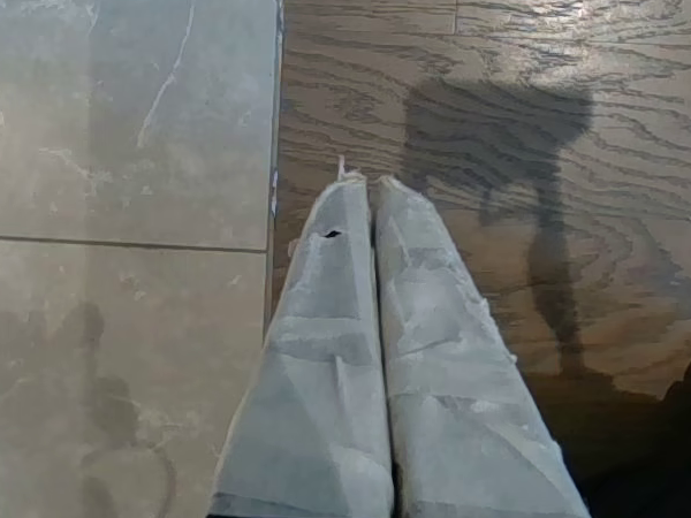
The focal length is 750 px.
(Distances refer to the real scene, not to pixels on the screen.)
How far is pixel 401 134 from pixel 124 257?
233 mm

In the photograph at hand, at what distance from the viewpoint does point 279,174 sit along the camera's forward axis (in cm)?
56.5

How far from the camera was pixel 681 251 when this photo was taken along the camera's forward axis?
0.583 metres

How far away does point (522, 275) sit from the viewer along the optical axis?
0.582 m

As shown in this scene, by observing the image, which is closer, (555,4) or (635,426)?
(555,4)

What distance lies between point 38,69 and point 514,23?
36.0cm

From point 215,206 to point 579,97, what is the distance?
0.940 ft

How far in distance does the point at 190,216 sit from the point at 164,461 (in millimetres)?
197

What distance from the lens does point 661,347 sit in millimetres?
593

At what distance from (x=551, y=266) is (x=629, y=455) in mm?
166

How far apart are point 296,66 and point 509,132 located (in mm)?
169

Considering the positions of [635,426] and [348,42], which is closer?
[348,42]

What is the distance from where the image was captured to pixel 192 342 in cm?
57.6

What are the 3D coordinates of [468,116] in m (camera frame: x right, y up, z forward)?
(0.093, 0.108, 0.563)

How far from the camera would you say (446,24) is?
0.553 metres

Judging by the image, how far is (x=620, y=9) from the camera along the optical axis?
555mm

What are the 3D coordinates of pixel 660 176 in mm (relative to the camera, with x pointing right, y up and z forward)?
(238, 63, 574)

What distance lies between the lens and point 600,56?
56.0cm

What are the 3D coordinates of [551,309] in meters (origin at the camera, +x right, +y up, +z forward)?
(0.159, -0.038, 0.586)

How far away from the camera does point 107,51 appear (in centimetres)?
54.5

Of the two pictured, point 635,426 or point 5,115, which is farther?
point 635,426
